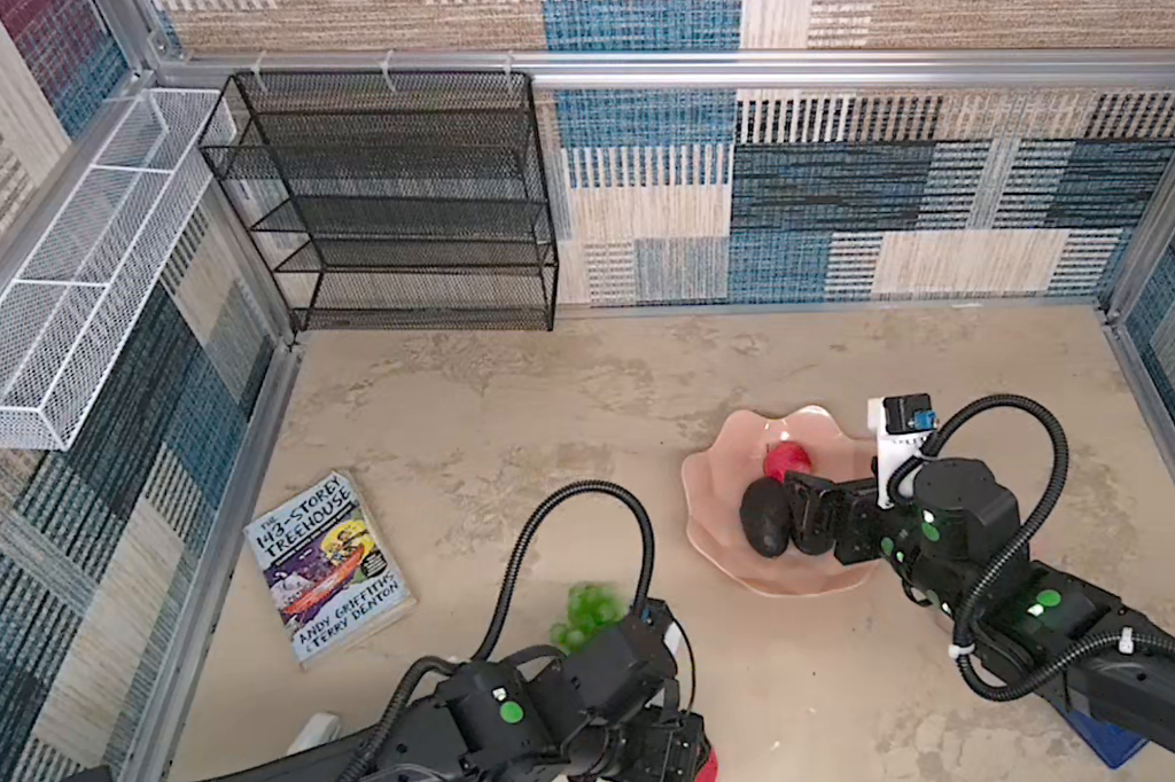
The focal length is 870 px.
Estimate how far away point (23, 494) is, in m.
0.769
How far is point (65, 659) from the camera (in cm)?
82.0
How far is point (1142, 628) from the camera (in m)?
0.560
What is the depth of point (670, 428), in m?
1.126
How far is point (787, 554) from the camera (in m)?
0.971
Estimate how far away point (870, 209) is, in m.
1.162
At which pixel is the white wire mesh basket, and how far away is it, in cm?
(30, 372), 71.8 cm
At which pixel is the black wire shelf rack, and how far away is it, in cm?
(379, 201), 112.9 cm
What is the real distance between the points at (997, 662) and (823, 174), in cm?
69.3
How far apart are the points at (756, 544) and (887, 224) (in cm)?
49.7
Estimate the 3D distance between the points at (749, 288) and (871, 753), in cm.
65.4
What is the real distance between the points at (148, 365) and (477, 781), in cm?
67.5
